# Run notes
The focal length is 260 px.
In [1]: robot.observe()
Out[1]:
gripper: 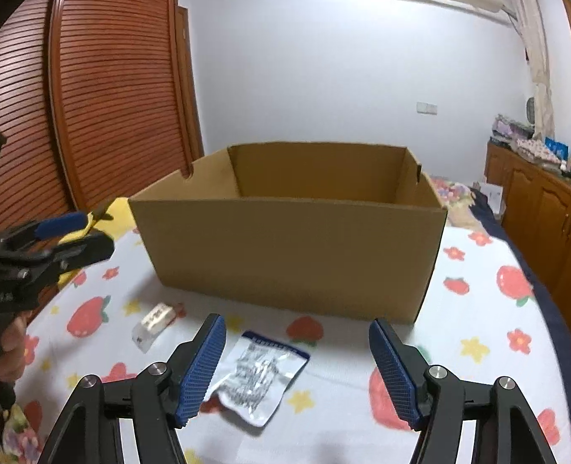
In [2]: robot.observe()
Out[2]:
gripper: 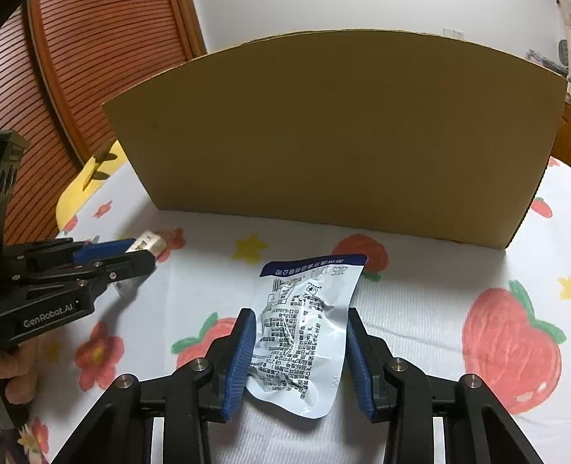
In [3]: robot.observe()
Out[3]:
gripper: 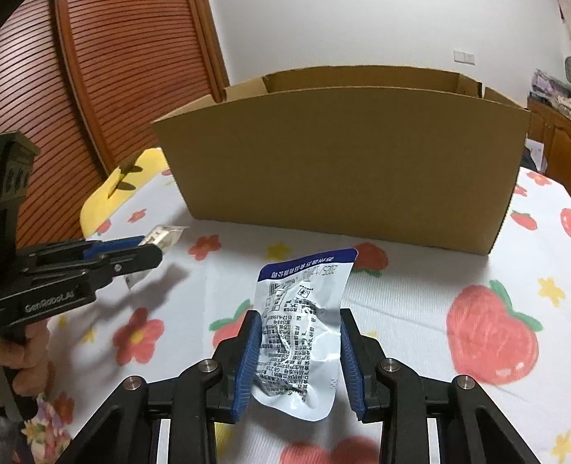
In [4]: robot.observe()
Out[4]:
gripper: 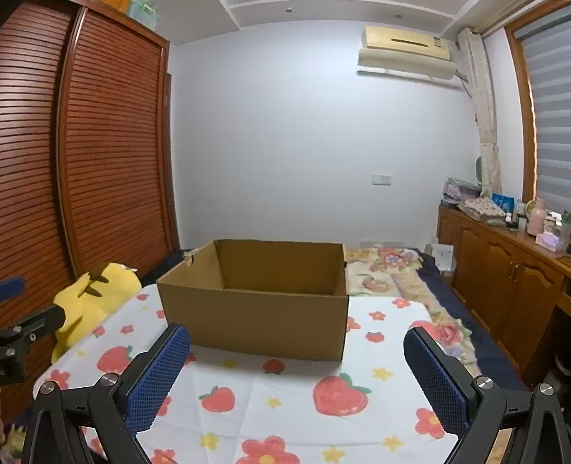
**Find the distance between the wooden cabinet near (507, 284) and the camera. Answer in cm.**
104.3

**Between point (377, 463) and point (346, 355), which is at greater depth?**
point (346, 355)

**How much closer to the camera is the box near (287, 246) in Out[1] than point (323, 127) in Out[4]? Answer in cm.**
186.5

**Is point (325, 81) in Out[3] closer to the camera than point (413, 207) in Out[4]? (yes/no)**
yes

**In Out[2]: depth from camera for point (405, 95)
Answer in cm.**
9.3

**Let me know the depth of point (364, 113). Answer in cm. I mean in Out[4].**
199.2

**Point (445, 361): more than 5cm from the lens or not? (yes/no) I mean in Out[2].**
yes

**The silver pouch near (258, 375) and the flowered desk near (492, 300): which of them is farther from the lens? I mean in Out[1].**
flowered desk

